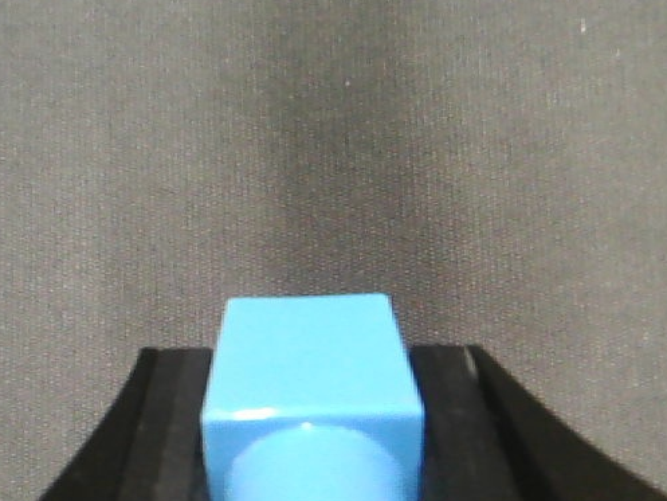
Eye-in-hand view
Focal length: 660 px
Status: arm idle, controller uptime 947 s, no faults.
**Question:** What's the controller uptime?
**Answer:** 947 s

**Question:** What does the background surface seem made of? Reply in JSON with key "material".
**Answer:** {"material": "fabric"}

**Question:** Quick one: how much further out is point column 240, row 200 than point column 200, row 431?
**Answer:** About 0.155 m.

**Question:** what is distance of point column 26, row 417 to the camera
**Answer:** About 0.238 m.

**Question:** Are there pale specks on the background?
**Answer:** Yes, a few small pale specks are visible on it.

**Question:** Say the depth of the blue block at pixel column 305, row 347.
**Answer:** About 0.093 m.

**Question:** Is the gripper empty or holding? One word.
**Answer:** Holding

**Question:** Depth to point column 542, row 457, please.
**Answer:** About 0.079 m.

